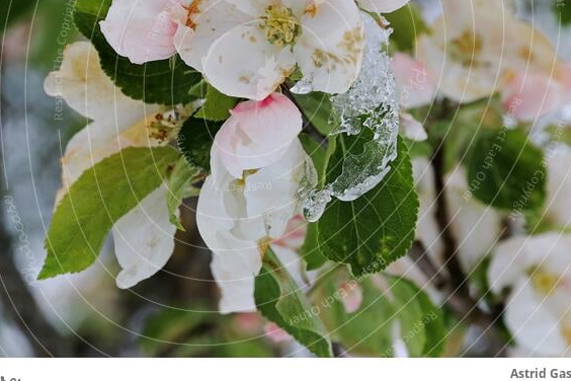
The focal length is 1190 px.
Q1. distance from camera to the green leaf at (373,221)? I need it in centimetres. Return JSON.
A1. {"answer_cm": 28.0}

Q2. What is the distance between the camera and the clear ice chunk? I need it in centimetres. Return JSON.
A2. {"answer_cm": 27.1}

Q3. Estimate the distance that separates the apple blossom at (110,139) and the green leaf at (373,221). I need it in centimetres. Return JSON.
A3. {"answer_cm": 6.4}

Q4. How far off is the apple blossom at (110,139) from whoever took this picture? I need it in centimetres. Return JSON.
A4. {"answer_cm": 27.7}

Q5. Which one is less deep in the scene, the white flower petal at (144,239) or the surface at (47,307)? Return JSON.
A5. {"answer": "white flower petal at (144,239)"}

